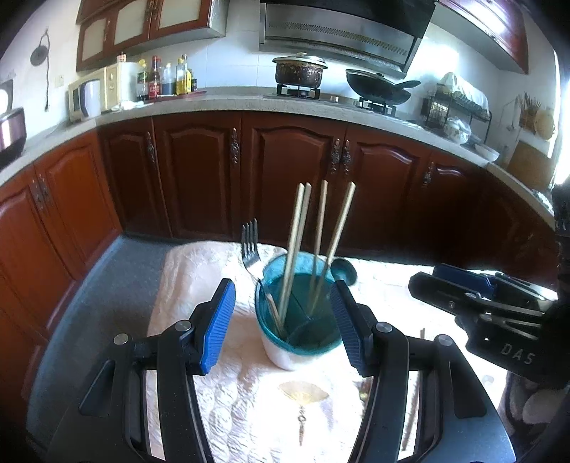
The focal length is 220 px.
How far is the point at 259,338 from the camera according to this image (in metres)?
0.304

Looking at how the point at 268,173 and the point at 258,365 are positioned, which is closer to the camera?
the point at 258,365

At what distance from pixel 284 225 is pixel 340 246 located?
306 millimetres

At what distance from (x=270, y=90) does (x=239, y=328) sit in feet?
3.899

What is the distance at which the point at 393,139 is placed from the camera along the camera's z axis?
2.385 ft

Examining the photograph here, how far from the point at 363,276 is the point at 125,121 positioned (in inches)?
42.72

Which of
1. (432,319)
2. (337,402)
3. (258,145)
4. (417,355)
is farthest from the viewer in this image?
(258,145)

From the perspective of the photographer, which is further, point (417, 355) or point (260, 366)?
point (260, 366)

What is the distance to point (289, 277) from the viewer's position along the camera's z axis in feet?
0.873

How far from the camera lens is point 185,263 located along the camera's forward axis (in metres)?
0.370

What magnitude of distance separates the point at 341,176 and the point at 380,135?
0.783 ft

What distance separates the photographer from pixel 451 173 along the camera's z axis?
76.8 centimetres

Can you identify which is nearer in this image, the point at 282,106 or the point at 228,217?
the point at 282,106

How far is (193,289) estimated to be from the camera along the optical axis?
1.091 ft

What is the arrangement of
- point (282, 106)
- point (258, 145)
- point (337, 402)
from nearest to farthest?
point (337, 402)
point (282, 106)
point (258, 145)

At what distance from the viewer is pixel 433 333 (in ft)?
1.029

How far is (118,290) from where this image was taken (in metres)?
0.875

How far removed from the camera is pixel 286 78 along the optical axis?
784 mm

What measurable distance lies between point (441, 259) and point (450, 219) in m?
0.304

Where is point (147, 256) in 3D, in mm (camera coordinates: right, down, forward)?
(-771, 134, 1089)

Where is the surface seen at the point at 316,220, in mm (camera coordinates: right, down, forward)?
(156, -57, 992)

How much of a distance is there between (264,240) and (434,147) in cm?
91.8

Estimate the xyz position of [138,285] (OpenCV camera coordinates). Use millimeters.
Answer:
(-733, 269, 926)
